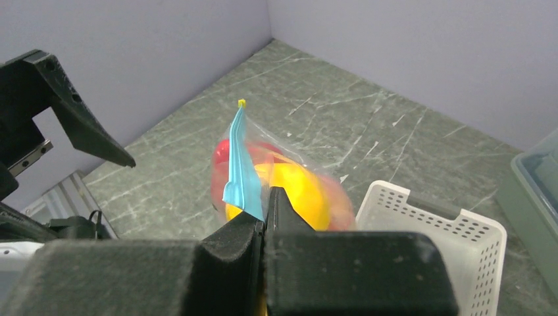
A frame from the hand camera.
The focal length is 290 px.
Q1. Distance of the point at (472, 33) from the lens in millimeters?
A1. Roughly 522 mm

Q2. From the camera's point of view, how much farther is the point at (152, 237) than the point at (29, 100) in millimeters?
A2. Roughly 346 mm

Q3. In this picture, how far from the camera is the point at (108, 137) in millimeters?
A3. Roughly 280 mm

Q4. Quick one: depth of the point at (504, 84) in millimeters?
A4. Roughly 538 mm

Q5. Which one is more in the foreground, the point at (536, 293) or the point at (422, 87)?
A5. The point at (536, 293)

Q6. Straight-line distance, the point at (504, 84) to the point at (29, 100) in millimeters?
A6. Roughly 713 mm

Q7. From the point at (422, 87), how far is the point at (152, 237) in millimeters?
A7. Roughly 696 mm

